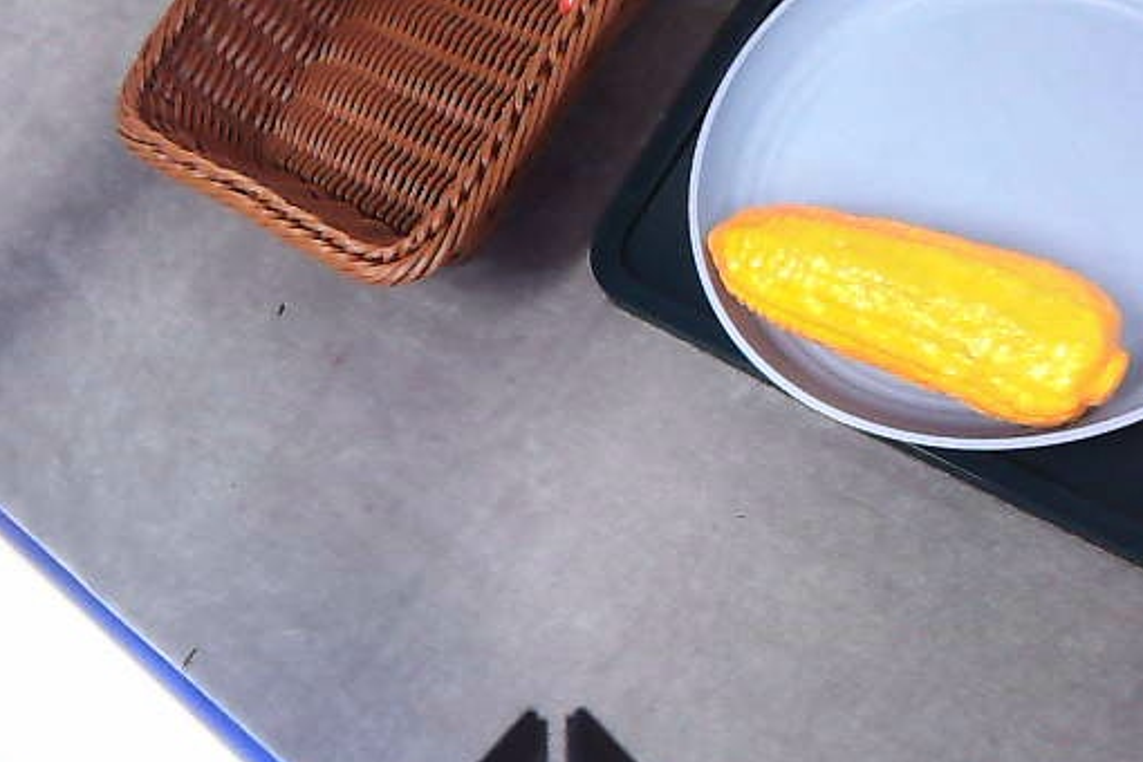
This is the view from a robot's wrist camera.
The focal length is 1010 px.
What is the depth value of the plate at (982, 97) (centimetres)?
About 36.0 centimetres
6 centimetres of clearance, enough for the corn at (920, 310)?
Yep
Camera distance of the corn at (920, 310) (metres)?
About 0.311 metres
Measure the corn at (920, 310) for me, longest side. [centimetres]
About 13.9 centimetres
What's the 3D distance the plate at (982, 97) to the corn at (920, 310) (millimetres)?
About 106 millimetres
